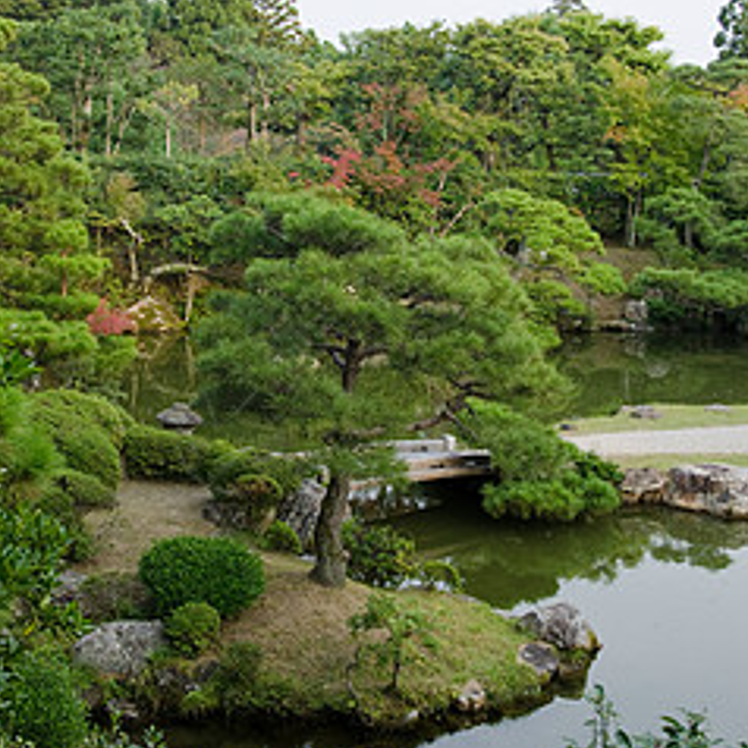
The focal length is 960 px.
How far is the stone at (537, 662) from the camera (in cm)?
684.8
